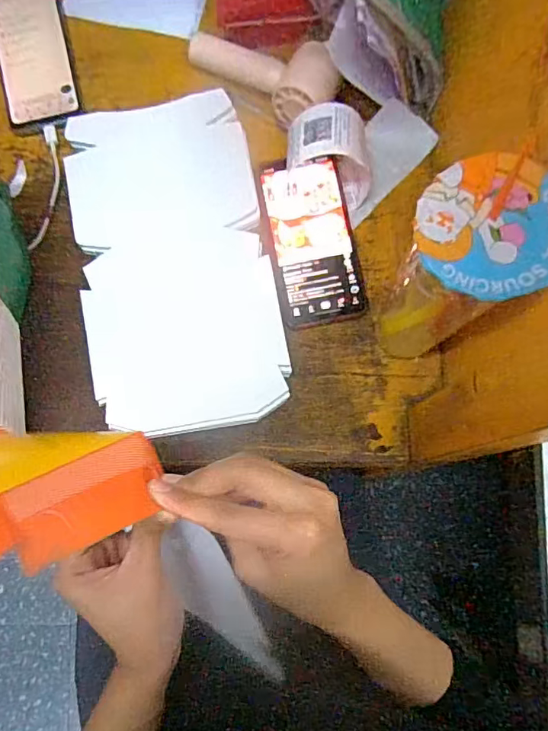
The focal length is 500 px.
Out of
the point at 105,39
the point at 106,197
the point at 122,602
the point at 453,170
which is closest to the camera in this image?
the point at 122,602

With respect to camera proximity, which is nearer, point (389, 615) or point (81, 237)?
point (389, 615)

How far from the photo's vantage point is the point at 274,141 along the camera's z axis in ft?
1.752

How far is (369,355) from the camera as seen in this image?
1.617ft

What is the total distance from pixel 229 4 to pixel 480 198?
349 mm

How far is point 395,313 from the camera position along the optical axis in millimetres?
448

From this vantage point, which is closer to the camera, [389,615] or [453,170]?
[389,615]

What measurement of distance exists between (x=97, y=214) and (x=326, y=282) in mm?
233

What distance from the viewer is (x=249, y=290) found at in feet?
1.629

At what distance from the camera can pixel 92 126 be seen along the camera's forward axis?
53.0 centimetres

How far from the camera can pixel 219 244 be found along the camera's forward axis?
0.511m

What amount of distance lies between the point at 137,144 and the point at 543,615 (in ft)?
1.958

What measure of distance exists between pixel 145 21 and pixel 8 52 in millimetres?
144

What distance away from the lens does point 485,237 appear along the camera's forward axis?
331 mm

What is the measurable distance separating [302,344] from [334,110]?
20.6 centimetres

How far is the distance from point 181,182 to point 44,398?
252 mm

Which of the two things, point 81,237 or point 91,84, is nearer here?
point 81,237

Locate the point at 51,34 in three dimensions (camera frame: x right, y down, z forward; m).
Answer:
(-0.231, -0.329, 0.550)

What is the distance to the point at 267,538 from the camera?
0.245 m

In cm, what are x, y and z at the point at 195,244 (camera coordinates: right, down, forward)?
(-8.1, -11.5, 51.1)

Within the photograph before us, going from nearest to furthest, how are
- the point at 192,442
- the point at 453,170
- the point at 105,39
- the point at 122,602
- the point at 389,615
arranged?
1. the point at 122,602
2. the point at 389,615
3. the point at 453,170
4. the point at 192,442
5. the point at 105,39

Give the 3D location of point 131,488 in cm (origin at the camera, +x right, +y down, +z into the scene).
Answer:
(-7.6, 6.5, 24.8)

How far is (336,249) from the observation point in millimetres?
510
